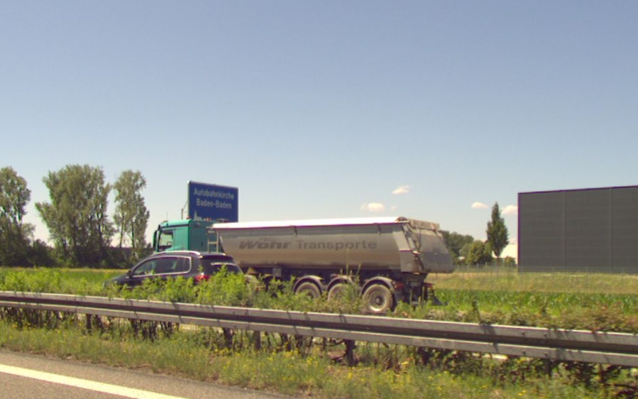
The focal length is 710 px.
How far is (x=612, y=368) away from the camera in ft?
24.5

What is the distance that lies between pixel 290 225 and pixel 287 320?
584 inches

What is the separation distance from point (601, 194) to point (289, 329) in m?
74.7

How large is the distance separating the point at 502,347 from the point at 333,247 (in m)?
15.4

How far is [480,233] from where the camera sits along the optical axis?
812 inches

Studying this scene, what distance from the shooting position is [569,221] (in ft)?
260

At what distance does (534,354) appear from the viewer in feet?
24.2

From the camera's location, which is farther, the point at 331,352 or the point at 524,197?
the point at 524,197

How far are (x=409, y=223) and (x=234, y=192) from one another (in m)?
21.2

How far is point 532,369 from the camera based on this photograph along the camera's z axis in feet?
28.8

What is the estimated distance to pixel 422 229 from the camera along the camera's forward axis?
21.3 meters

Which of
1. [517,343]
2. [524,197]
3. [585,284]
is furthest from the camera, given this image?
[524,197]

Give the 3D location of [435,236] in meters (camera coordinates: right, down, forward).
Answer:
(3.31, 1.05, 21.01)

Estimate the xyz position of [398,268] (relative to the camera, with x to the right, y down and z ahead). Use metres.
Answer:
(2.38, 2.05, 21.89)

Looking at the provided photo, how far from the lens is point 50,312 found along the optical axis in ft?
40.4

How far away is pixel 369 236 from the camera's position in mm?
22336

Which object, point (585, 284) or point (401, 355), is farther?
point (585, 284)

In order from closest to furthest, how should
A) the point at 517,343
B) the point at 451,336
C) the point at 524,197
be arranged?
1. the point at 517,343
2. the point at 451,336
3. the point at 524,197

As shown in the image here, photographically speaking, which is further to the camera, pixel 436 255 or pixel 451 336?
pixel 436 255

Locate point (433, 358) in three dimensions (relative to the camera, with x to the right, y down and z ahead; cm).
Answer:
(128, 174, 809)

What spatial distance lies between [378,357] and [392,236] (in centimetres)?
1247

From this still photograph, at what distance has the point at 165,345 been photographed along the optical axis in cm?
1040

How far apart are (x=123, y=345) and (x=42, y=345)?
1323 mm
